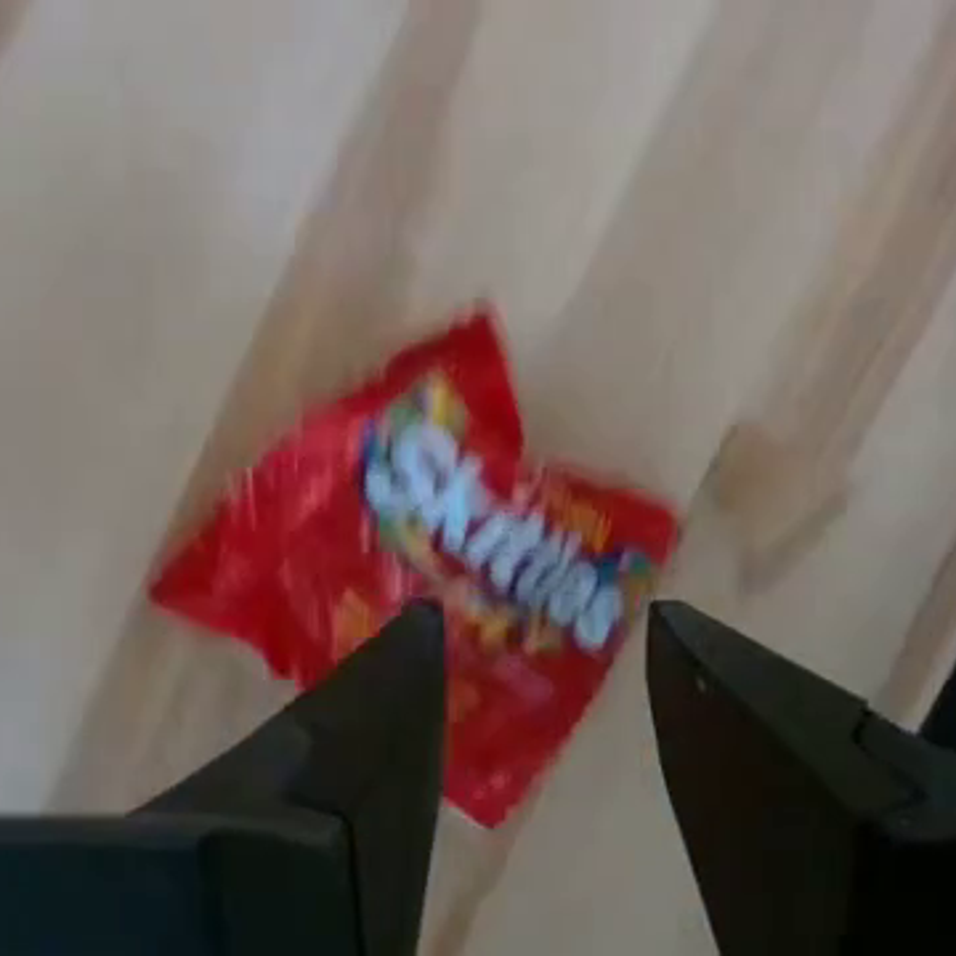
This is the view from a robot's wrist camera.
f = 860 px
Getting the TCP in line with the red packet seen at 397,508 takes 0.022 m to the left and 0.005 m up.
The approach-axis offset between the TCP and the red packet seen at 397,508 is 0.031 m.
